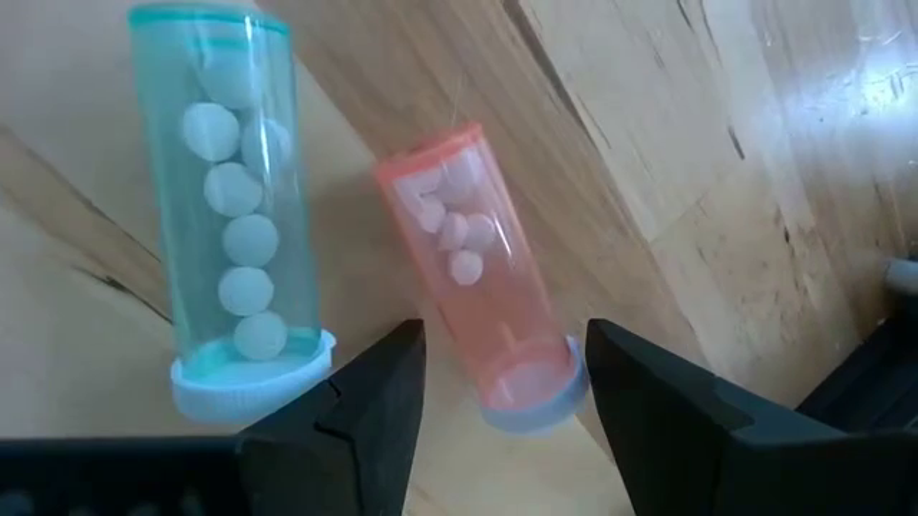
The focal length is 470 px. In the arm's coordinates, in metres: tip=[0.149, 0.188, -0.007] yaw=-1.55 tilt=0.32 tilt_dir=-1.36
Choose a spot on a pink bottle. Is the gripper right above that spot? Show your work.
Pink bottle: at (481, 280)
Where the gripper would land: (513, 338)
Error right in the image: about -0.010 m
Error up in the image: about 0.016 m
Image right, in the arm's axes = (cos(yaw), sin(yaw)) = (cos(-1.55), sin(-1.55)) = (0.021, -1.000)
Image up, in the arm's axes = (-sin(yaw), cos(yaw)) = (1.000, 0.021)
Move = error right * image right + error up * image up = -0.010 * (0.021, -1.000) + 0.016 * (1.000, 0.021) = (0.016, 0.010) m
Goal = tip + move = (0.149, 0.188) + (0.016, 0.010) = (0.165, 0.198) m
Distance to move = sqrt(0.016^2 + 0.010^2) = 0.019 m
Lined up (within 0.02 m)? 0.019 < 0.02, so yes
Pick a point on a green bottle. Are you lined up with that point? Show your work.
Green bottle: at (230, 245)
Where the gripper would land: (513, 338)
Error right in the image: about -0.057 m
Error up in the image: about 0.026 m
Image right, in the arm's axes = (cos(yaw), sin(yaw)) = (cos(-1.55), sin(-1.55)) = (0.021, -1.000)
Image up, in the arm's axes = (-sin(yaw), cos(yaw)) = (1.000, 0.021)
Move = error right * image right + error up * image up = -0.057 * (0.021, -1.000) + 0.026 * (1.000, 0.021) = (0.025, 0.058) m
Goal = tip + move = (0.149, 0.188) + (0.025, 0.058) = (0.174, 0.246) m
Distance to move = sqrt(0.025^2 + 0.058^2) = 0.063 m
Lined up (within 0.02 m)? 0.063 >= 0.02, so no
